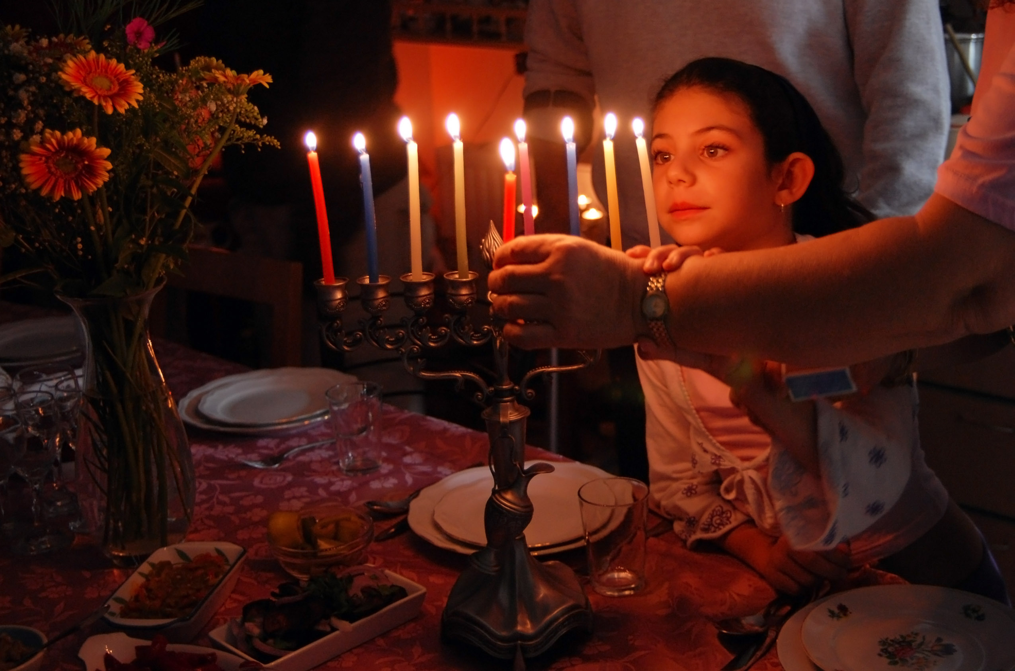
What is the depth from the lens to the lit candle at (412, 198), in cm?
91.2
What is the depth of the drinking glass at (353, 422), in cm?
145.0
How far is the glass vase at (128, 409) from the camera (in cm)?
113.2
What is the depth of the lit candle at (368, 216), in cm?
90.4
